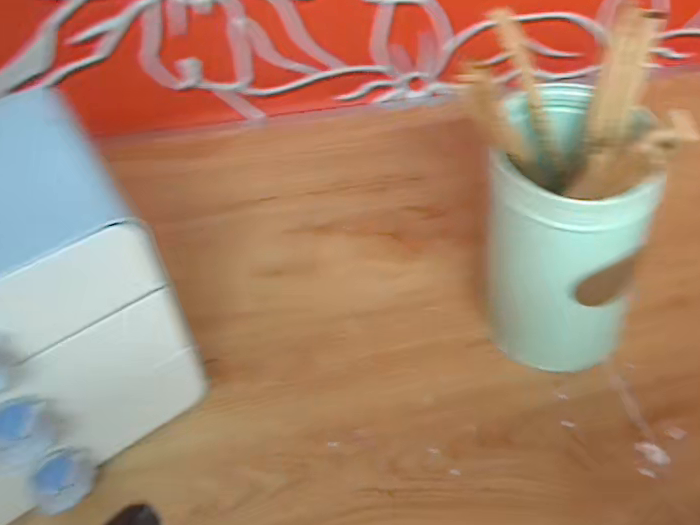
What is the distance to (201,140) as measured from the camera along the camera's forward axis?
2.118 ft

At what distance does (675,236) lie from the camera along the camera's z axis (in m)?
0.515

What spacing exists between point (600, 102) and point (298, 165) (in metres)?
0.303

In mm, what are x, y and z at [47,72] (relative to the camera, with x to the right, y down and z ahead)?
(-241, -151, 598)

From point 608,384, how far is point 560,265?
11.4 cm

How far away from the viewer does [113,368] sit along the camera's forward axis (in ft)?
1.348

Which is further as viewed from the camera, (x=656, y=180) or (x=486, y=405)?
(x=486, y=405)

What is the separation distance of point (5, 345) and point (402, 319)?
0.242 metres

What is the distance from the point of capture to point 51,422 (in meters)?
0.396

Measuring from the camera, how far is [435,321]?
0.495 meters

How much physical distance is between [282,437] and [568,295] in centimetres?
19.7

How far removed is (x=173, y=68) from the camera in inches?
23.82

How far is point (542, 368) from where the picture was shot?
45.7 centimetres

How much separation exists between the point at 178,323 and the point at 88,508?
0.111m

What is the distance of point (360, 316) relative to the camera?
506 millimetres

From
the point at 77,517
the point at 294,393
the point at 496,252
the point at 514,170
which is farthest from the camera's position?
the point at 294,393

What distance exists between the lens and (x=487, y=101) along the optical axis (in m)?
0.339

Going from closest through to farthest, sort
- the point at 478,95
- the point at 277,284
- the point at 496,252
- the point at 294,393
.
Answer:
the point at 478,95, the point at 496,252, the point at 294,393, the point at 277,284

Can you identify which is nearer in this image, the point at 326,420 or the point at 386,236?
the point at 326,420

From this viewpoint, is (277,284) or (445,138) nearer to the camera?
(277,284)

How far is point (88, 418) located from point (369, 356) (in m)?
0.168

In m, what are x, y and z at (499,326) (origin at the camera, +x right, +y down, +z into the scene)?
(0.105, 0.040, 0.458)

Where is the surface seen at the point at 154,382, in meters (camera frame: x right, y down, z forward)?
(-0.108, 0.062, 0.440)
